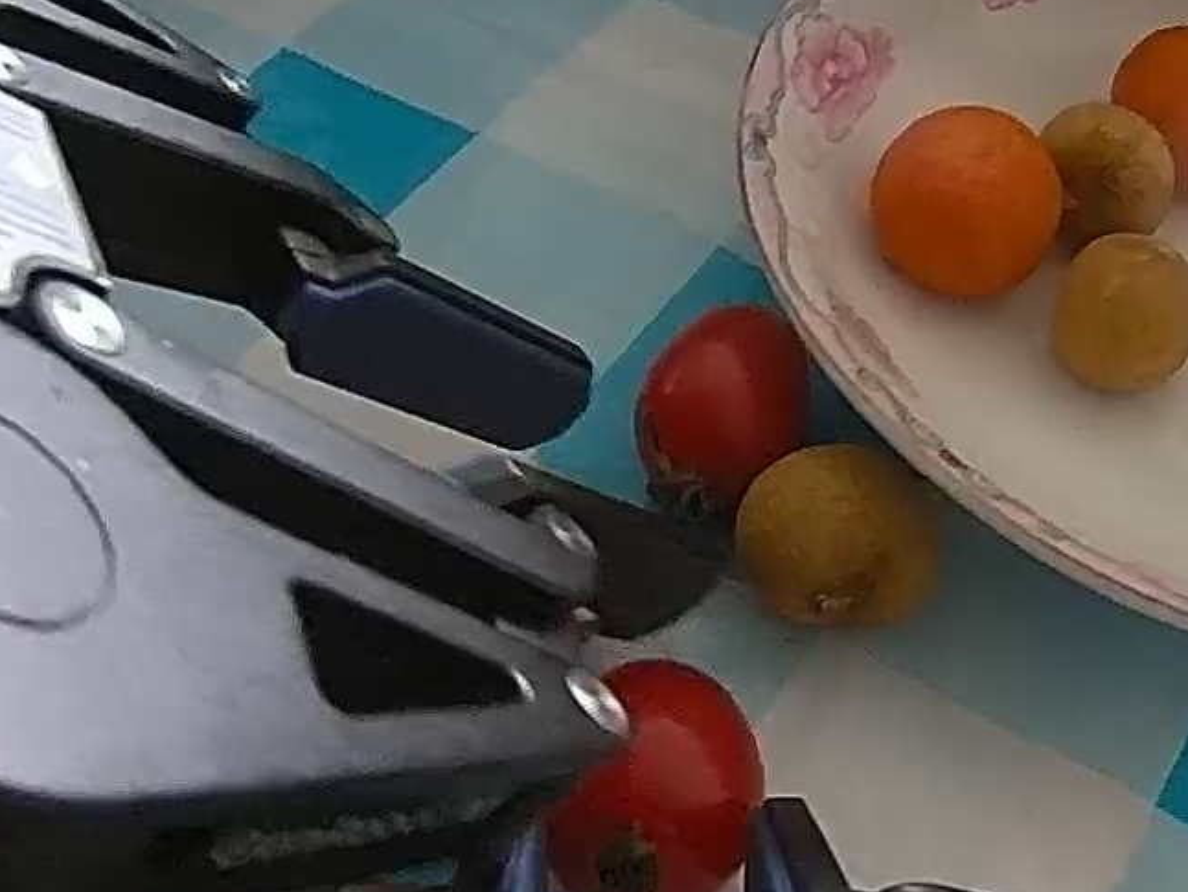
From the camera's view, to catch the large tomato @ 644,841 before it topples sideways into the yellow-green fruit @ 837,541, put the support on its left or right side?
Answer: right
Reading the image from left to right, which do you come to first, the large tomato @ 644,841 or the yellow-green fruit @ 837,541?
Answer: the large tomato
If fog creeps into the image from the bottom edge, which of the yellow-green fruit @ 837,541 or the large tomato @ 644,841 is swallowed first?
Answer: the large tomato
